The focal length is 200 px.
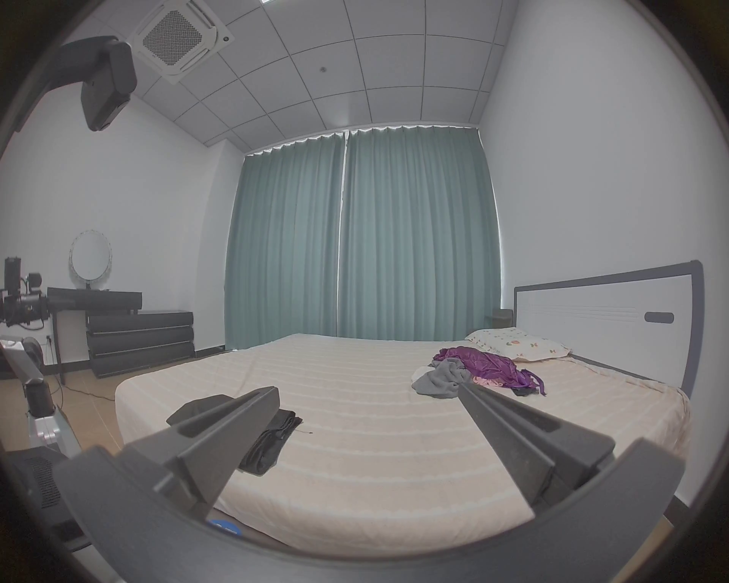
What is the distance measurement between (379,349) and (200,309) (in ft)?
7.192

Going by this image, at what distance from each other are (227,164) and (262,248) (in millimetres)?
1401

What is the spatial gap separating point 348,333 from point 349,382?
1255mm

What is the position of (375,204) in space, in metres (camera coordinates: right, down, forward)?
(0.122, -0.932, 1.997)

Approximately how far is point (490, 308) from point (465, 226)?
867 millimetres

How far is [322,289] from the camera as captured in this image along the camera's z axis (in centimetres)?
206.7

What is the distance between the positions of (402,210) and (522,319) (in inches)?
60.05

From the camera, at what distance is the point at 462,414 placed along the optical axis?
0.485 meters

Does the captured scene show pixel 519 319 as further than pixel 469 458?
Yes

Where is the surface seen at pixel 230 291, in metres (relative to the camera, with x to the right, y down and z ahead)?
(-1.769, -0.006, 2.302)

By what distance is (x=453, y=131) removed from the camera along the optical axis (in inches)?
73.72

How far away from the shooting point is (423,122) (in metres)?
1.909

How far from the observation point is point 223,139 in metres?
1.935

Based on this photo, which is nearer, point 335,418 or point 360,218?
point 335,418

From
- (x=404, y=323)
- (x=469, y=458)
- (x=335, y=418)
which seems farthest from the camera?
(x=404, y=323)

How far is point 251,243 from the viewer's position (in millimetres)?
2270

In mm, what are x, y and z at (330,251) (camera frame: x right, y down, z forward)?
(-352, -430, 2066)

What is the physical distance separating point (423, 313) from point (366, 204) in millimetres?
1290

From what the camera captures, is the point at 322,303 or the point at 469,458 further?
the point at 322,303

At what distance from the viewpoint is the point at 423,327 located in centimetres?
186.9

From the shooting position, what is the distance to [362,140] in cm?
206.8

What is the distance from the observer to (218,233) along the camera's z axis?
7.053 feet

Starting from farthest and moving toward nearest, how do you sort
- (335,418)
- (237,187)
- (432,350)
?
1. (237,187)
2. (432,350)
3. (335,418)
